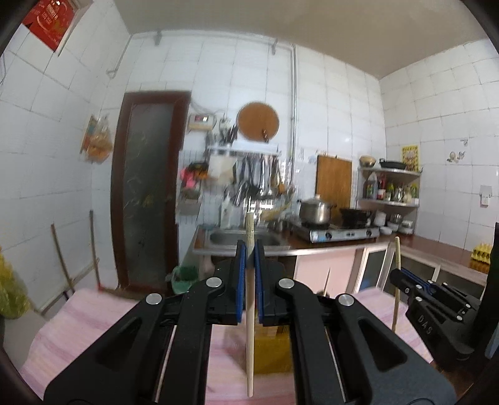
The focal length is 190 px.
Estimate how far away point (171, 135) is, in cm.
143.4
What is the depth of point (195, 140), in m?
1.467
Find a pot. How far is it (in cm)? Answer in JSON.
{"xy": [314, 210], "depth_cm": 129.4}
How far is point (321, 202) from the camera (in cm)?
129.8
